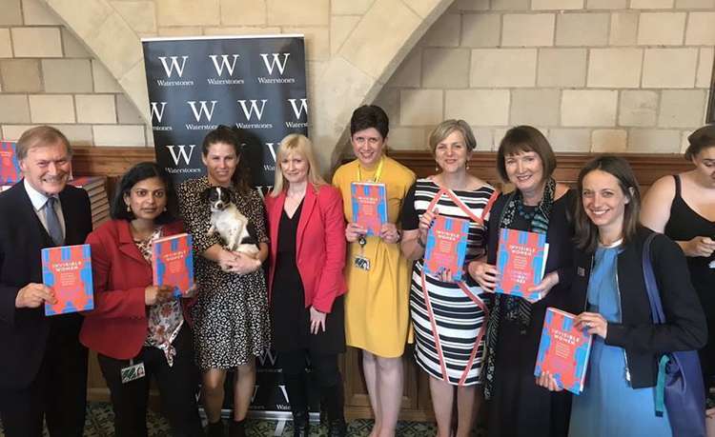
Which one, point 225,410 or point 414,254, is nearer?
point 414,254

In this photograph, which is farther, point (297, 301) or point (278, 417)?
point (278, 417)

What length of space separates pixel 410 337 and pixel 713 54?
7.56ft

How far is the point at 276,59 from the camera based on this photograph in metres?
2.67

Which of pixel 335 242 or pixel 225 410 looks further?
pixel 225 410

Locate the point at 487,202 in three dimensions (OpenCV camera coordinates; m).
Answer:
(0.56, -0.07, 2.30)

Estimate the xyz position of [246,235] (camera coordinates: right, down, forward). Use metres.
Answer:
(-0.50, 0.08, 2.37)

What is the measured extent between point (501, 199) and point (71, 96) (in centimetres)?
271

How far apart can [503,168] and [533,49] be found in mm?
1235

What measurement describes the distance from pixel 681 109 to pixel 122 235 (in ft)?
9.82

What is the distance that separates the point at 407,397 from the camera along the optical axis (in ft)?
10.3

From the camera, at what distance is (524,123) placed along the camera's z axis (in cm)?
310

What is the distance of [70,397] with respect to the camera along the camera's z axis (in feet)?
7.45

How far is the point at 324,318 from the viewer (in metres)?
2.53

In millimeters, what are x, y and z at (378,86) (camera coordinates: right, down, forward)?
(113, -701, 2803)

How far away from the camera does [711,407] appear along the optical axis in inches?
115

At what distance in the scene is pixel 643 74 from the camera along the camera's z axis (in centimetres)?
299

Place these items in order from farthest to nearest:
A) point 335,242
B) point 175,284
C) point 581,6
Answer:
point 581,6, point 335,242, point 175,284

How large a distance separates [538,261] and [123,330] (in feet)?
5.35

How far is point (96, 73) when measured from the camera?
10.7 feet

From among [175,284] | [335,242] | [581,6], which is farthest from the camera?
[581,6]

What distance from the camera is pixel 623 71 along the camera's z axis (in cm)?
300

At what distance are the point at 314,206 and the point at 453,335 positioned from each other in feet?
2.85
